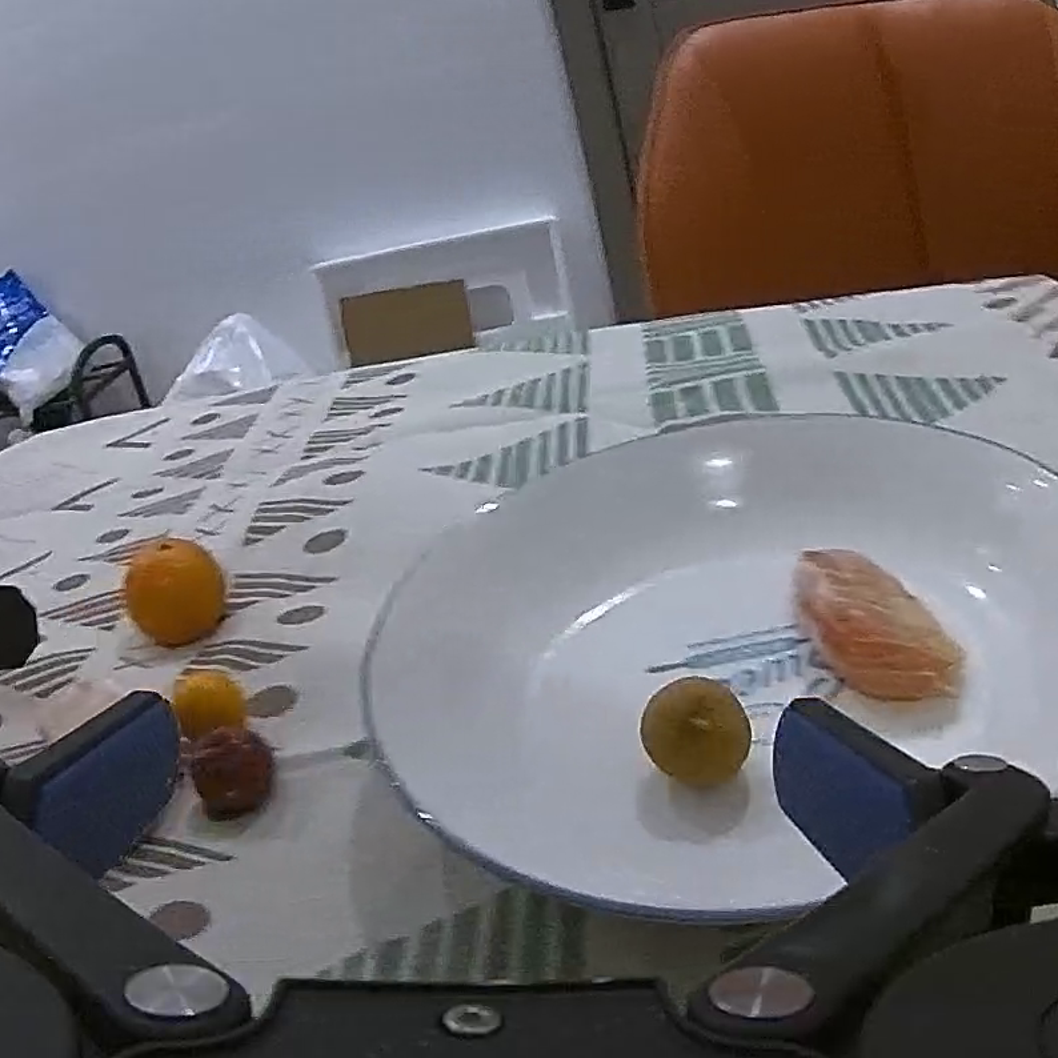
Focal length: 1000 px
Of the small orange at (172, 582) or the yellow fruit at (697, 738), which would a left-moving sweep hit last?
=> The small orange.
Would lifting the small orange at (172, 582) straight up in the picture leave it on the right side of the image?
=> No.
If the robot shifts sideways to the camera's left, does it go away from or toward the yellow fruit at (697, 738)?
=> Away from.
